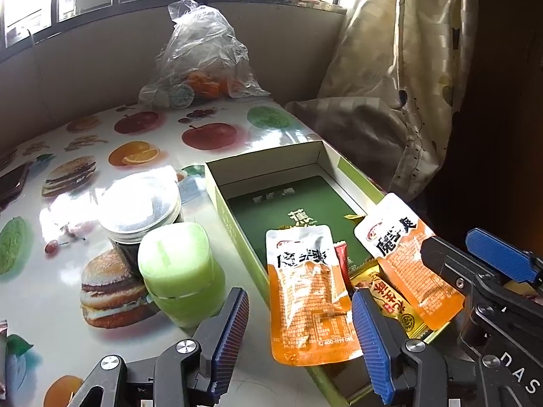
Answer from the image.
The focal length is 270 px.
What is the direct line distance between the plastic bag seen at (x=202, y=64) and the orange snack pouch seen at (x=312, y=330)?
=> 17.2 in
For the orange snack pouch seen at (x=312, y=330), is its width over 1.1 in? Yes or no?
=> Yes
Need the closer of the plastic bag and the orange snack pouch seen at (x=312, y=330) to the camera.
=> The orange snack pouch
